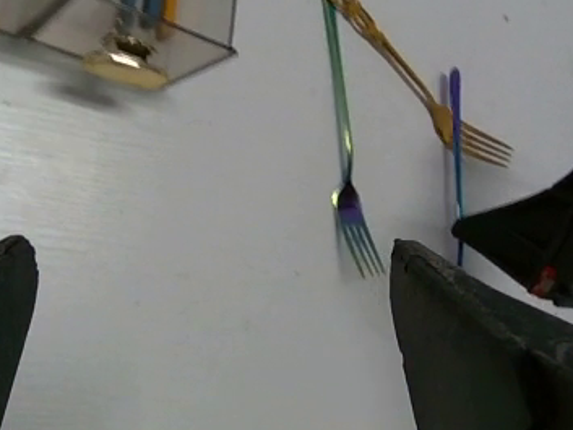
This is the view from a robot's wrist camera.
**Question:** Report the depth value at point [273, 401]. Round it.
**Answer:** Estimated at 37 centimeters.

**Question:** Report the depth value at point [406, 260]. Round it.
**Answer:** Estimated at 14 centimeters.

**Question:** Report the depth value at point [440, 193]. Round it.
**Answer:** Estimated at 48 centimeters.

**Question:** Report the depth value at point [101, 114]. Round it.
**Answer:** Estimated at 31 centimeters.

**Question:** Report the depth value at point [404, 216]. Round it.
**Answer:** Estimated at 45 centimeters.

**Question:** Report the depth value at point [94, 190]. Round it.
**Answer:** Estimated at 31 centimeters.

